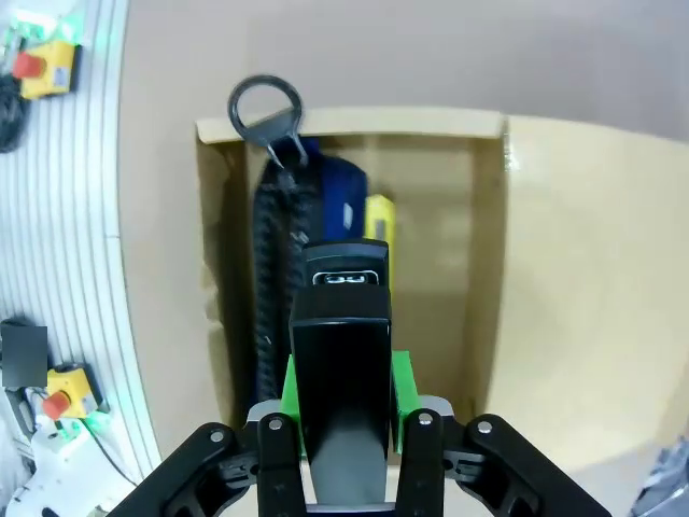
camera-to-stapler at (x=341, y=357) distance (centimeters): 11
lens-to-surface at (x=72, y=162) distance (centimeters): 46
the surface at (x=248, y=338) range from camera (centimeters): 31
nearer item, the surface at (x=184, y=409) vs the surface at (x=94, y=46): surface at (x=184, y=409)
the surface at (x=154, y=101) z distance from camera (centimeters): 30
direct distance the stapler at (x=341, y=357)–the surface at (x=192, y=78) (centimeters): 29
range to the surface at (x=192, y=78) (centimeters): 29
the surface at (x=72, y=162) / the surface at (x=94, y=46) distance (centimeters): 17
